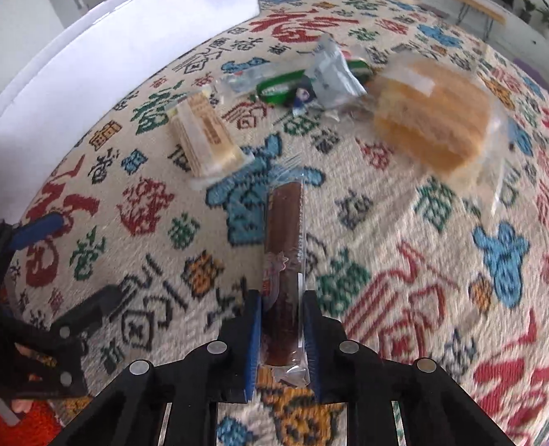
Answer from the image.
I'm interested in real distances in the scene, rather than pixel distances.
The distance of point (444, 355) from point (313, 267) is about 9 centimetres.
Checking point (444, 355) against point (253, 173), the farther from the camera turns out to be point (253, 173).
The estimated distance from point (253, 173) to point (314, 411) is 14 centimetres.
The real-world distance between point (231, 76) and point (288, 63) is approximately 5 centimetres.
